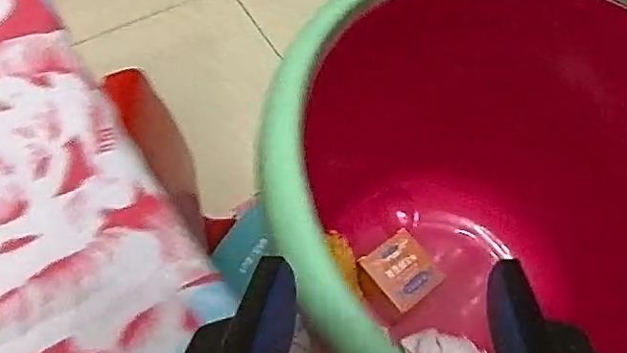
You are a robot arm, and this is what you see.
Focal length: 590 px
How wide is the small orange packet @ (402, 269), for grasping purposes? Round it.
4 cm
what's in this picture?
A gripper over a dark pink tub with a green rim, with a small orange box inside and a red-and-white patterned item to the left on a pale tiled floor.
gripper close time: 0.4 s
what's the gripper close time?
The gripper close time is 0.4 s.
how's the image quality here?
It's a bit soft and blurry, but well lit enough to make things out.
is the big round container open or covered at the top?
open at the top
